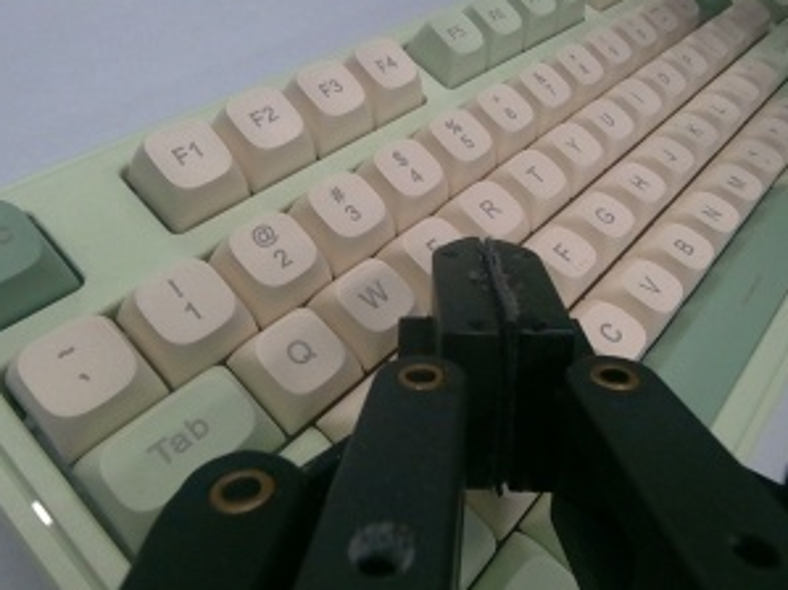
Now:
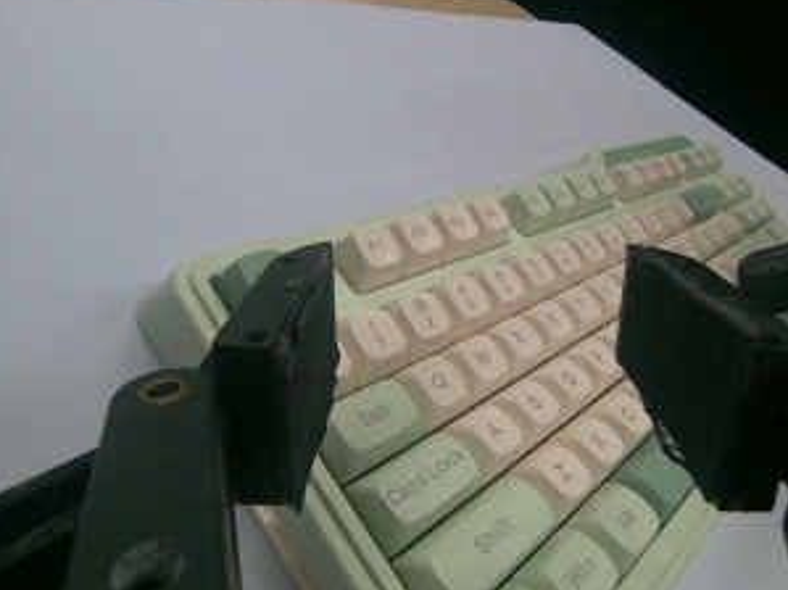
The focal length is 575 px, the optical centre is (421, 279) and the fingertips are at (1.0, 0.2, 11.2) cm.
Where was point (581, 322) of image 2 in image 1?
[536, 203]
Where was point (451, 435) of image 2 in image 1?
[322, 434]
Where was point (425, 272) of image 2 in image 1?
[291, 174]
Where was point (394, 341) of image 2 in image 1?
[217, 305]
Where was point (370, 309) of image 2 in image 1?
[182, 260]
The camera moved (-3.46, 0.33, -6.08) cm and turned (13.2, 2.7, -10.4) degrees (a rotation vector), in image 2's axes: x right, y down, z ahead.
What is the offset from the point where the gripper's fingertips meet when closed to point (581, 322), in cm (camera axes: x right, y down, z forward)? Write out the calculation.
Same point in image 1: (536, 203)
Lens distortion: small
Corrected for the turn = (536, 203) rotated by (-13.2, -2.7, 10.4) degrees = (508, 355)
Shift in x = 508 − 581 = -73 px
Pixels from centre = 508 − 421 = 87 px
Depth = (focal length × move right − pixels from centre × move ahead) ÷ shift = (575 × (-3.46) − 87 × (-6.08)) ÷ (-73) = (-1989.5 − (-528.96)) ÷ (-73) = -1460.54 ÷ (-73) = 20.0 cm
Right of the camera = (x − centre x) × depth ÷ focal length = (581 − 421) × 20.0 ÷ 575 = 5.6 cm
Down from the camera = (y − centre y) × depth ÷ focal length = (322 − 279) × 20.0 ÷ 575 = 1.5 cm
Offset = (right, down, depth) − fingertips = (5.6, 1.5, 20.0) − (1.0, 0.2, 11.2) = (4.6, 1.3, 8.8) cm
Between the fingers? no
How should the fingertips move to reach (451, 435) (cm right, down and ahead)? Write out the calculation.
Same point in image 1: (322, 434)
Lens distortion: small
Corrected for the turn = (322, 434) rotated by (-13.2, -2.7, 10.4) degrees = (241, 564)
Shift in x = 241 − 451 = -210 px
Pixels from centre = 241 − 421 = -180 px
Depth = (focal length × move right − pixels from centre × move ahead) ÷ shift = (575 × (-3.46) − (-180) × (-6.08)) ÷ (-210) = (-1989.5 − 1094.4) ÷ (-210) = -3083.9 ÷ (-210) = 14.7 cm
Right of the camera = (x − centre x) × depth ÷ focal length = (451 − 421) × 14.7 ÷ 575 = 0.8 cm
Down from the camera = (y − centre y) × depth ÷ focal length = (435 − 279) × 14.7 ÷ 575 = 4.0 cm
Offset = (right, down, depth) − fingertips = (0.8, 4.0, 14.7) − (1.0, 0.2, 11.2) = (-0.2, 3.8, 3.5) cm
Between the fingers? no
